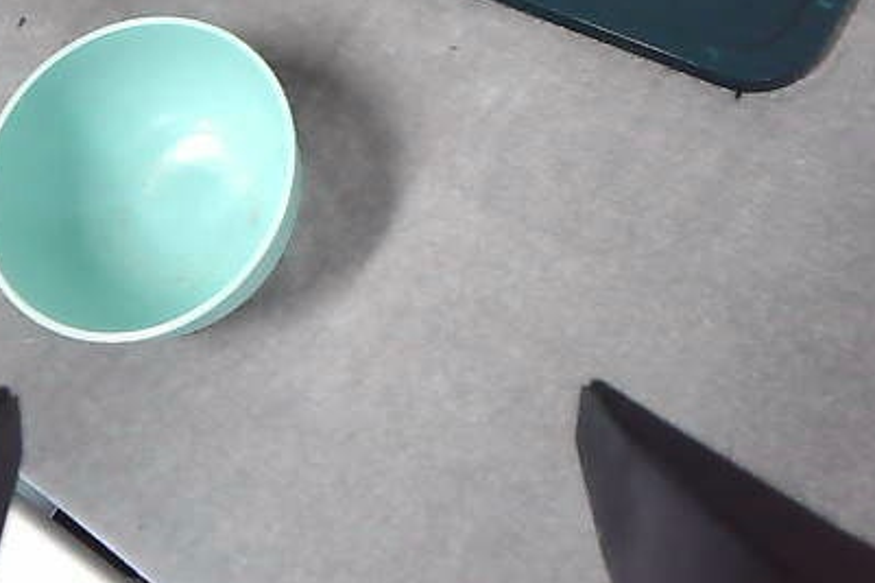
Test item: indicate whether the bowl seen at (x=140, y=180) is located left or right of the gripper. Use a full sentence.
The lateral correction needed for the bowl seen at (x=140, y=180) is to the left.
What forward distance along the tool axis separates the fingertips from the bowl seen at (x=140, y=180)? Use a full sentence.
The remaining forward travel before the fingers are even with the bowl seen at (x=140, y=180) is 10.3 in.
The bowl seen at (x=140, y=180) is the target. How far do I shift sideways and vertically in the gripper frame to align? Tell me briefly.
Go 2.5 in left and 2.7 in down.
